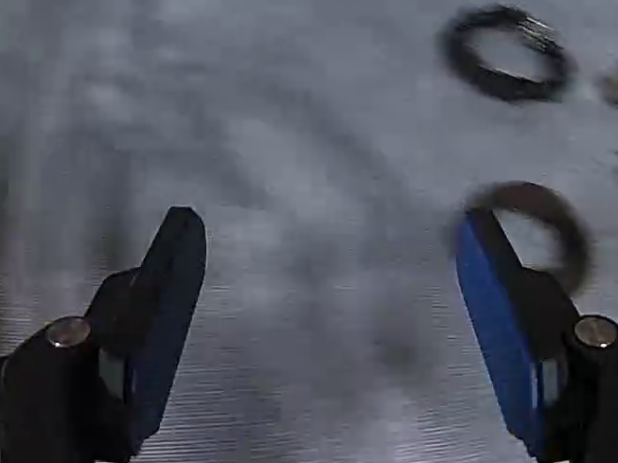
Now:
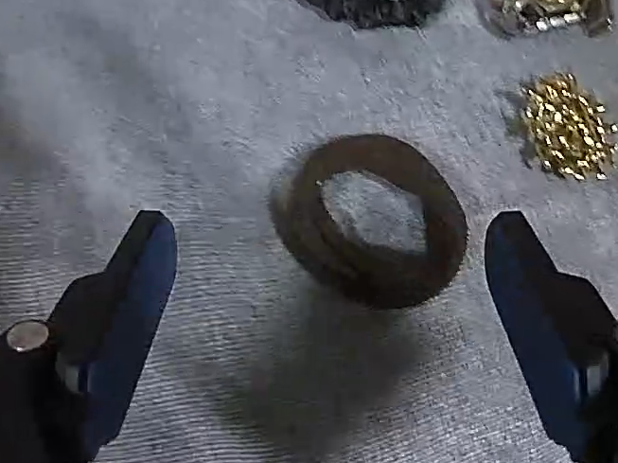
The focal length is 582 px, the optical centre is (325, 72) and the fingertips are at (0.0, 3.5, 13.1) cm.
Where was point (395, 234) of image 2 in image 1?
[540, 256]
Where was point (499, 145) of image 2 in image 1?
[615, 191]
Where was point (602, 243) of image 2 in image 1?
out of view
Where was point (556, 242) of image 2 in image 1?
out of view
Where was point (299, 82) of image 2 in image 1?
[462, 143]
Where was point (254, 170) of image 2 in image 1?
[429, 210]
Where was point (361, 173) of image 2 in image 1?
[514, 211]
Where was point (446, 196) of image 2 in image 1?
[575, 229]
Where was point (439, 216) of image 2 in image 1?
[572, 243]
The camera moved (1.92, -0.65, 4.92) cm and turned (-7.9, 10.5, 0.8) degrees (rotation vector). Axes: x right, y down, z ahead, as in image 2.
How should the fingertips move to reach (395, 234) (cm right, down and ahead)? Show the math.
Same point in image 1: (540, 256)
Lens distortion: too large to triangulate
Depth by eye ≈ 14.8 cm
Right of the camera ≈ 1.8 cm
Down from the camera ≈ 4.3 cm
From the fingertips = (right, down, depth) − fingertips = (1.8, 4.3, 14.8) − (0.0, 3.5, 13.1) = (1.8, 0.8, 1.7) cm
Between the fingers? maybe
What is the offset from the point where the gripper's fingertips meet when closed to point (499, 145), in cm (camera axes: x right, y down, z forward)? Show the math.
Same point in image 1: (615, 191)
Lens distortion: too large to triangulate
Depth by eye ≈ 17.0 cm
Right of the camera ≈ 5.3 cm
Down from the camera ≈ 2.2 cm
From the fingertips = (right, down, depth) − fingertips = (5.3, 2.2, 17.0) − (0.0, 3.5, 13.1) = (5.3, -1.3, 3.9) cm
Between the fingers? no
